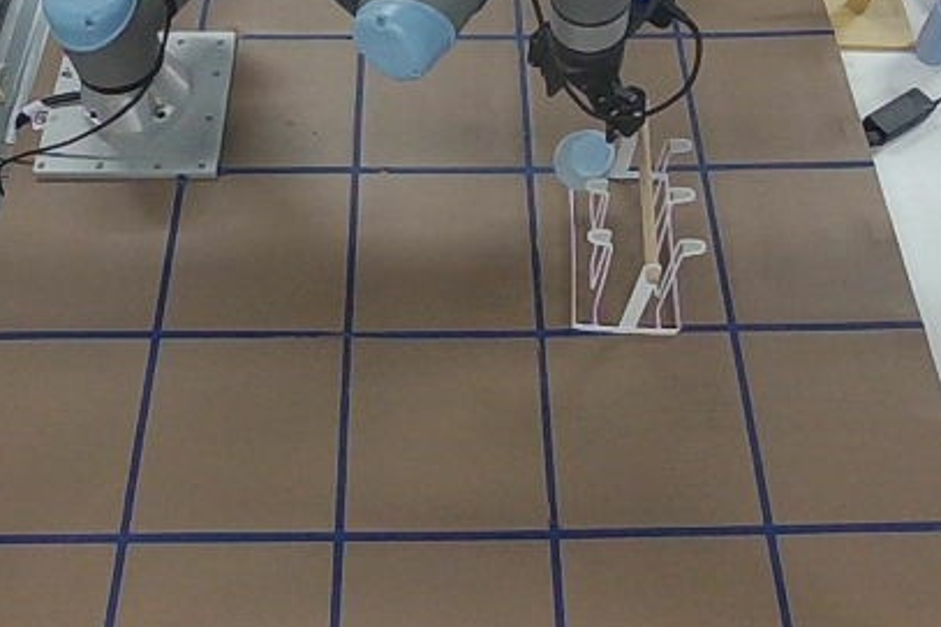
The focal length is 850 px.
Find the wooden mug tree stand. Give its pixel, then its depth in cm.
(877, 5), 139.9 cm
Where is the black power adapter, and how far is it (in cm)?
(895, 116), 128.5 cm
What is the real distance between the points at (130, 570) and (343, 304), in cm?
37.9
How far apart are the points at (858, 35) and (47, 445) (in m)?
1.326
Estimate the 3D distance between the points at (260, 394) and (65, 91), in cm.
54.3
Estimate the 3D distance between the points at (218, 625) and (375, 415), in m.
0.275
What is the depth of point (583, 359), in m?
1.043
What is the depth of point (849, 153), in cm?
118.3
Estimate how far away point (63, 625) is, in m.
0.902
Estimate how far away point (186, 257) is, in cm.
111.6
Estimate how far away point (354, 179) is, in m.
1.174
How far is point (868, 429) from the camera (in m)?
0.998
